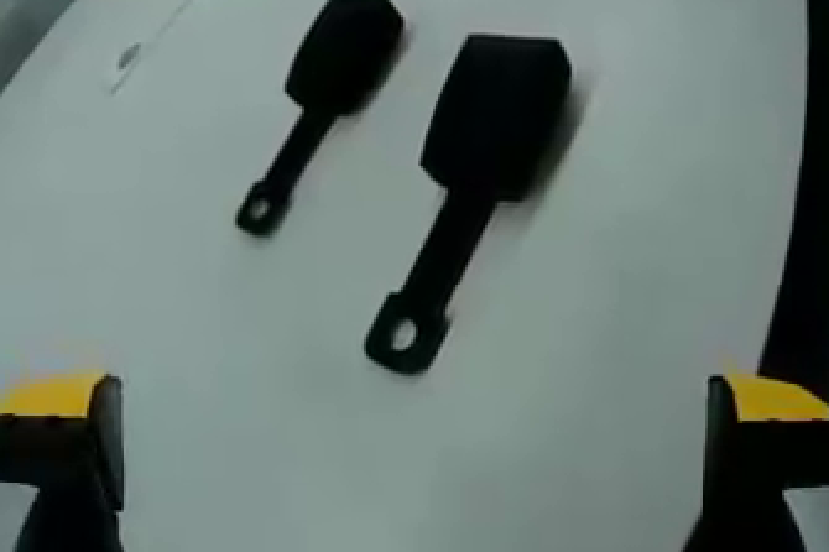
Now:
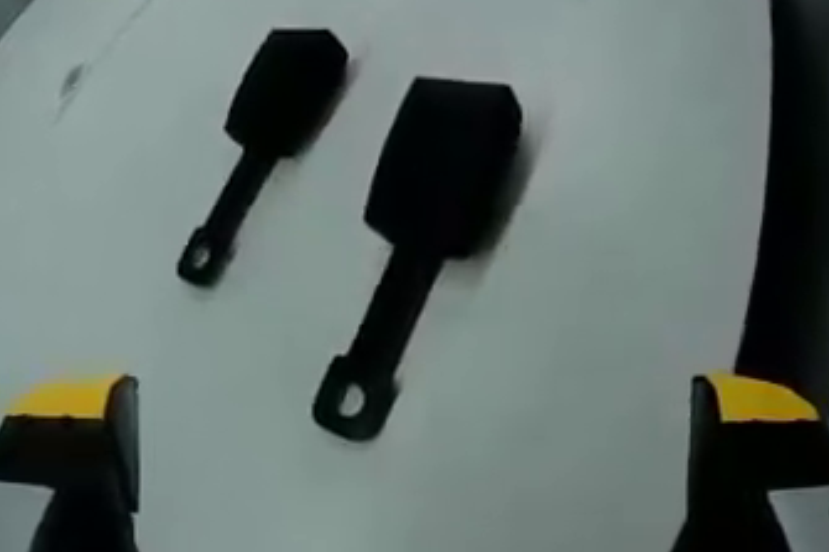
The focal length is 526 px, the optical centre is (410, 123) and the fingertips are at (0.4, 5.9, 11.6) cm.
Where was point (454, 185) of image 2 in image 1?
[506, 129]
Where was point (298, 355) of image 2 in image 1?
[352, 295]
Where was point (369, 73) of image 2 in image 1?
[425, 35]
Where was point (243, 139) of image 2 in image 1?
[303, 100]
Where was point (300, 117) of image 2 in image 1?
[358, 77]
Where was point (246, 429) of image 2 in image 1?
[296, 369]
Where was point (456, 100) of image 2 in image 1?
[508, 54]
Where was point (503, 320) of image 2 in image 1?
[553, 258]
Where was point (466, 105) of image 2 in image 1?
[517, 58]
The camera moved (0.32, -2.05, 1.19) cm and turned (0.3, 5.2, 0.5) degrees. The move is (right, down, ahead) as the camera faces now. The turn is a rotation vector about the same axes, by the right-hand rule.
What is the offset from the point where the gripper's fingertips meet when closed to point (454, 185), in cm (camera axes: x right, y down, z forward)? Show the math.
Match in image 1: (506, 129)
Lens distortion: small
Corrected for the turn = (506, 129) rotated by (-0.3, -5.2, -0.5) degrees = (457, 131)
Disparity in y = 131 - 185 = -54 px
Pixels from centre = 131 - 123 = 8 px
Depth = (focal length · move down - pixels from centre · move ahead) / disparity = (526 · (-2.05) - 8 · 1.19) / (-54) = (-1078.3 - 9.52) / (-54) = -1087.82 / (-54) = 20.1 cm
Right of the camera = (x - centre x) · depth / focal length = (454 - 410) · 20.1 / 526 = 1.7 cm
Down from the camera = (y - centre y) · depth / focal length = (185 - 123) · 20.1 / 526 = 2.4 cm
From the fingertips = (right, down, depth) - fingertips = (1.7, 2.4, 20.1) - (0.4, 5.9, 11.6) = (1.3, -3.5, 8.5) cm
Between the fingers? no
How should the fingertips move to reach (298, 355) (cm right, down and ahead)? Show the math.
Match in image 1: (352, 295)
Lens distortion: too large to triangulate
Estimated depth ≈ 20.3 cm
Right of the camera ≈ -4.7 cm
Down from the camera ≈ 9.8 cm
From the fingertips = (right, down, depth) - fingertips = (-4.7, 9.8, 20.3) - (0.4, 5.9, 11.6) = (-5.1, 3.9, 8.7) cm
Between the fingers? no
